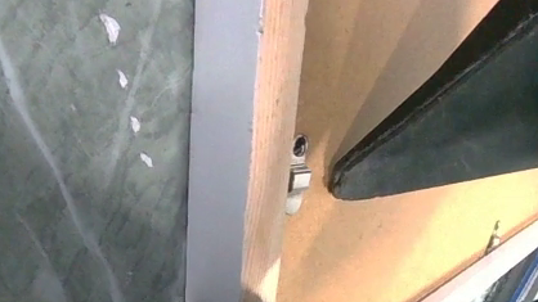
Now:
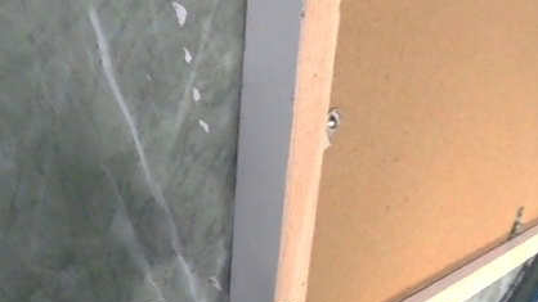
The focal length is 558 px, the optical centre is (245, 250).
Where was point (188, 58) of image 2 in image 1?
[123, 82]
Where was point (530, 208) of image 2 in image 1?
[506, 220]
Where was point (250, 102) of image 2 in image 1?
[201, 130]
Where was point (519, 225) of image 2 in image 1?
[495, 238]
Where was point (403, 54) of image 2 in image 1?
[378, 68]
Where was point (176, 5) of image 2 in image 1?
[106, 19]
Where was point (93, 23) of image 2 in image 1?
out of view
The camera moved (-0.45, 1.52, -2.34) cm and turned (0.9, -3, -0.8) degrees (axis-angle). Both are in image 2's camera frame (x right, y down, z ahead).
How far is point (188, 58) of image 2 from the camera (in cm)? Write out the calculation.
In image 1: (123, 82)
Lens distortion: small
Without the rotation = (123, 82) rotated by (-0.9, 3, 0.8) degrees = (156, 92)
Parallax in y = 92 − 58 = 34 px
Pixels from centre = 92 − 250 = -158 px
Depth = (focal length × move down − pixels from centre × move ahead) / parallax = (558 × 1.52 − (-158) × (-2.34)) / 34 = (848.16 − 369.72) / 34 = 478.44 / 34 = 14.1 cm
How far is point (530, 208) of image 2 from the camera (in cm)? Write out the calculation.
In image 1: (506, 220)
Lens distortion: small
Without the rotation = (506, 220) rotated by (-0.9, 3, 0.8) degrees = (543, 232)
Parallax in y = 232 − 208 = 24 px
Pixels from centre = 232 − 250 = -18 px
Depth = (focal length × move down − pixels from centre × move ahead) / parallax = (558 × 1.52 − (-18) × (-2.34)) / 24 = (848.16 − 42.12) / 24 = 806.04 / 24 = 33.6 cm
